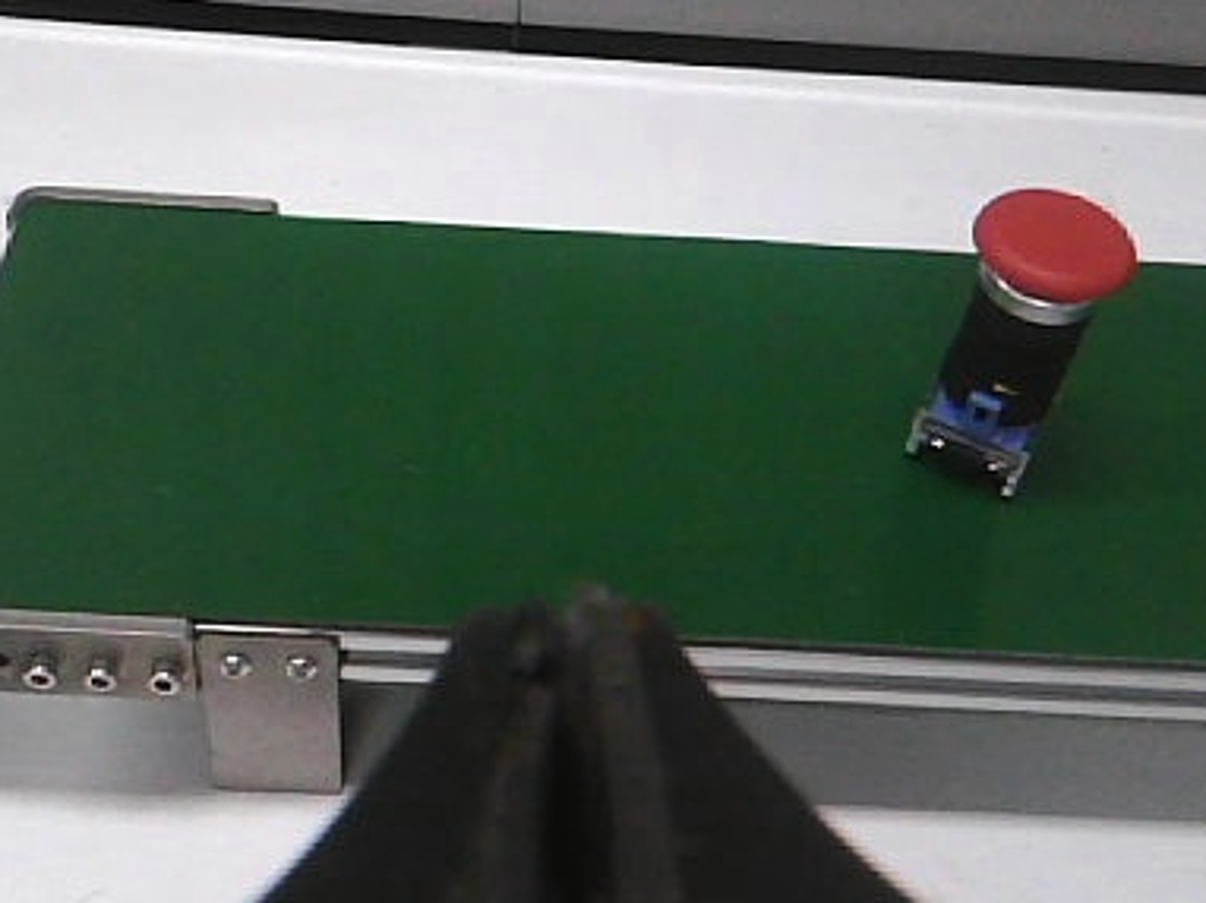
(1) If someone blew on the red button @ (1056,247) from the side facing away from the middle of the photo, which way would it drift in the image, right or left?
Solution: left
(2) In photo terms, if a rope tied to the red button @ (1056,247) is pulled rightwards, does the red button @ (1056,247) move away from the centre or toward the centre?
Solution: away from the centre
